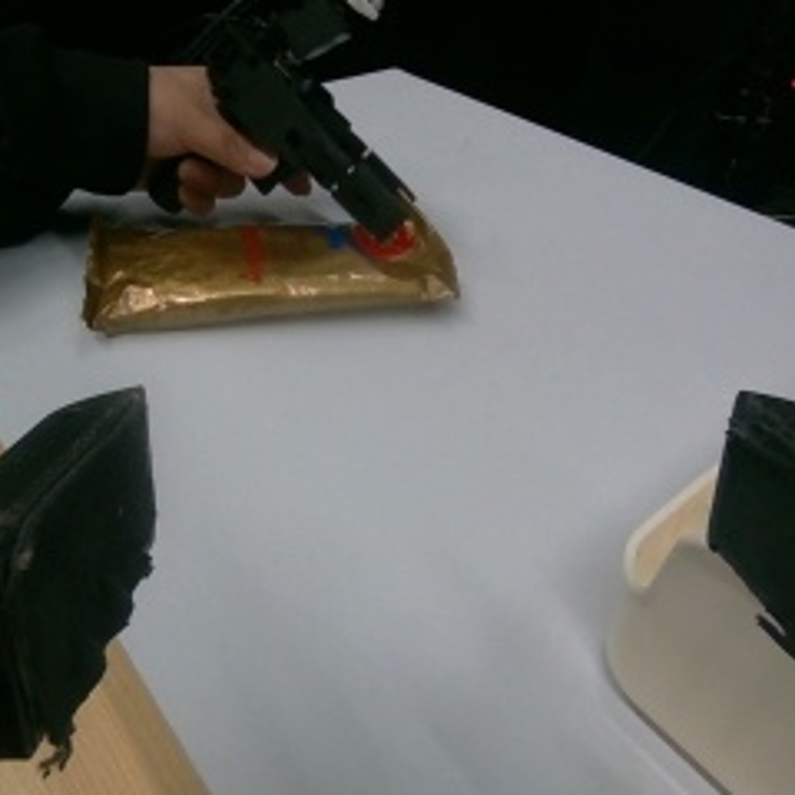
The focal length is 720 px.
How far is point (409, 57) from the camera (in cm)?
155.9
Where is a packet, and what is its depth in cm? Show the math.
Location: (177, 276)
Endpoints: (87, 275), (451, 271)
Apparent span = √((451 − 87)² + (275 − 271)²) = 364 px
Real span ≈ 19.1 cm
Depth = focal length × real span / apparent span = 720 × 19.1 / 364 = 37.8 cm
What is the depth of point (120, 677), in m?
0.233
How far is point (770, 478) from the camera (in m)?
0.084
